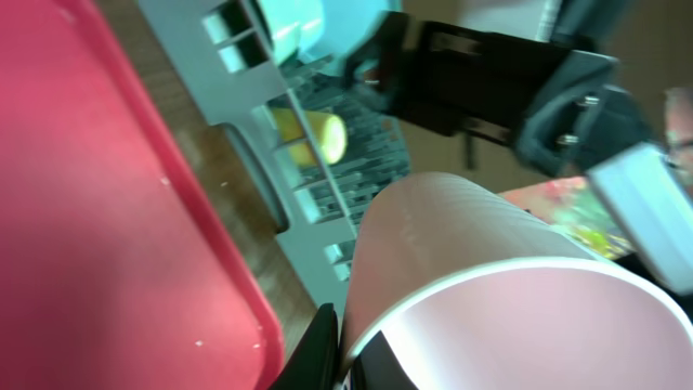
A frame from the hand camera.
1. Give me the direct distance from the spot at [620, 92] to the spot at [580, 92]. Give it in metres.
0.128 m
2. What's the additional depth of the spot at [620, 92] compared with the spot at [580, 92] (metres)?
0.088 m
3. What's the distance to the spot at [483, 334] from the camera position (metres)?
0.115 m
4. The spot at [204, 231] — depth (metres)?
0.330 m
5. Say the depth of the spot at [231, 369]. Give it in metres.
0.322 m
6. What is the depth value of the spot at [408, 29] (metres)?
0.222 m
